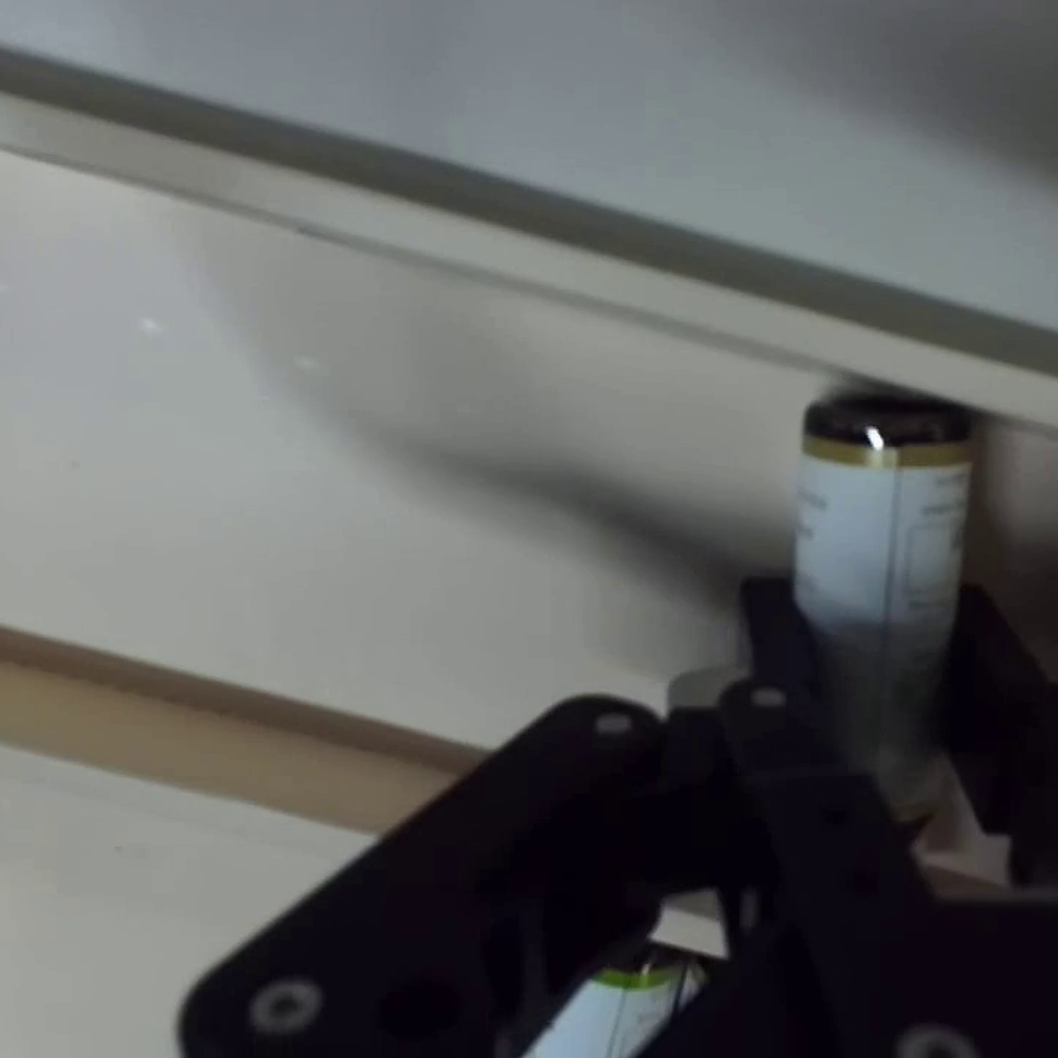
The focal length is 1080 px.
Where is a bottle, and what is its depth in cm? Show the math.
Position in the image: (882, 544)
Edges: (794, 598), (955, 612)
Apparent size = √((955 − 794)² + (612 − 598)²) = 162 px
Actual size ≈ 2.3 cm
Depth = focal length × actual size ÷ apparent size = 1080 × 2.3 ÷ 162 = 15.3 cm
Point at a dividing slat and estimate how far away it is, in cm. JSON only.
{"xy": [96, 720], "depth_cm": 16.6}
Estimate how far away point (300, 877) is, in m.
0.19
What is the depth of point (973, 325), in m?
0.17
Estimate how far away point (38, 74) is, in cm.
15.7
